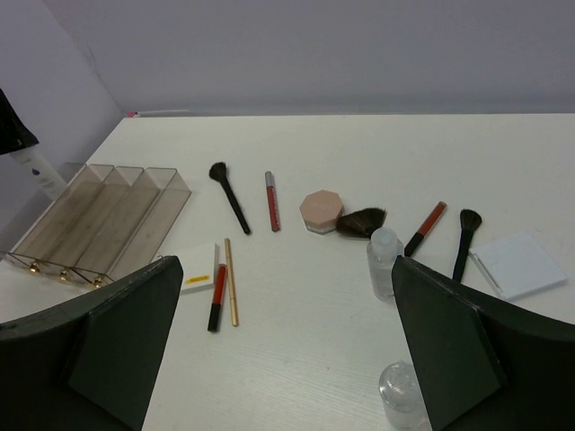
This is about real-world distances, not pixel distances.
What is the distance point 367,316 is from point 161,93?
745 millimetres

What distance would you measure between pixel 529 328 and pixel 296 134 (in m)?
0.66

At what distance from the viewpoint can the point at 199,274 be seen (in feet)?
1.75

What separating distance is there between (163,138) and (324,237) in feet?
1.64

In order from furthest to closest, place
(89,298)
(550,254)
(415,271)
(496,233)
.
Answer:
(496,233), (550,254), (415,271), (89,298)

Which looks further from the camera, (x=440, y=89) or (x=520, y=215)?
(x=440, y=89)

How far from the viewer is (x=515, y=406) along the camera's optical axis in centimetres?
6.7

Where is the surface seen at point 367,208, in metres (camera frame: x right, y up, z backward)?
(0.124, 0.008, -0.534)

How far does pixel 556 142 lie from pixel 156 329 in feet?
2.04

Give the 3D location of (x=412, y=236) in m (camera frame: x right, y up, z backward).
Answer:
(0.178, -0.031, -0.491)

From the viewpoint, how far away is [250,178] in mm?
657

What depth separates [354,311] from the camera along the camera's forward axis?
0.45m

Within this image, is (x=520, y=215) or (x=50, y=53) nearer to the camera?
(x=520, y=215)

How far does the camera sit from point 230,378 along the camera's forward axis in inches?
17.18

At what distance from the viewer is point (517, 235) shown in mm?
442

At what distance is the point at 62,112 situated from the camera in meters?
0.83

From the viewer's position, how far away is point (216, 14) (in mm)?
658

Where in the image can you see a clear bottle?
(385, 262)
